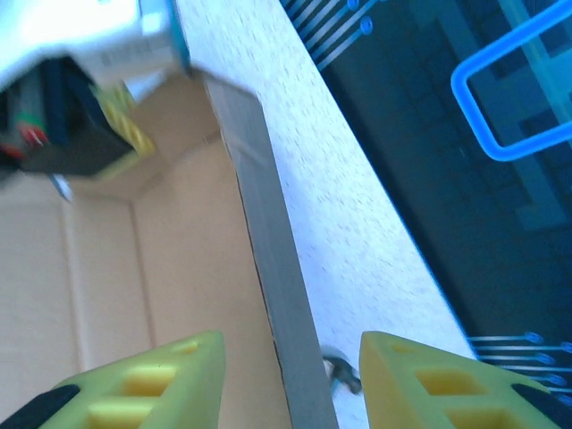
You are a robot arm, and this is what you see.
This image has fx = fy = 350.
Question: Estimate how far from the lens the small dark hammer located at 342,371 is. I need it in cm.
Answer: 37.2 centimetres

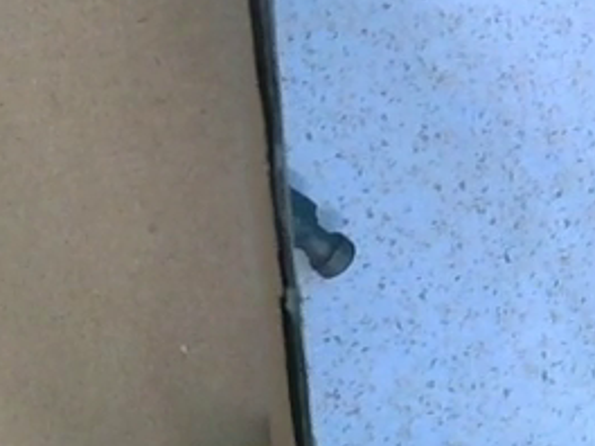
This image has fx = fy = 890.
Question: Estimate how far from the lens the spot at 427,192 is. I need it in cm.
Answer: 37.6 centimetres

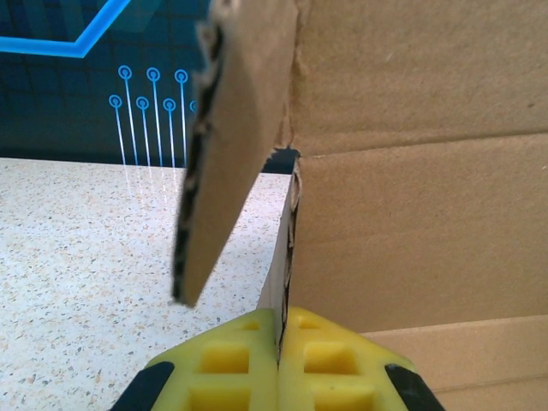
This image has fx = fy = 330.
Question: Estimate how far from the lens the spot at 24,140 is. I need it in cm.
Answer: 48.0 centimetres

